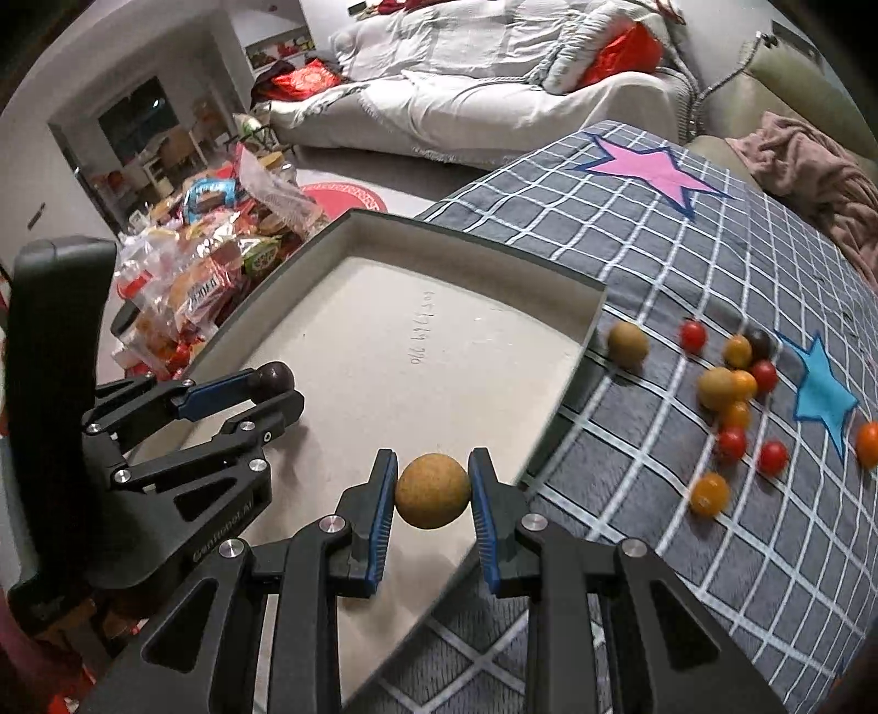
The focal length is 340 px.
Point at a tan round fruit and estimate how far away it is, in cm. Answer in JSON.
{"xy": [434, 490], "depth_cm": 10.4}
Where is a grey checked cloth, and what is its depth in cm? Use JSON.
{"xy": [686, 264], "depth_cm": 21.3}
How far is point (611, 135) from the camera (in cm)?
36.2
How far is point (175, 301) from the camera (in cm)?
46.1
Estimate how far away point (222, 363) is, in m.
0.209
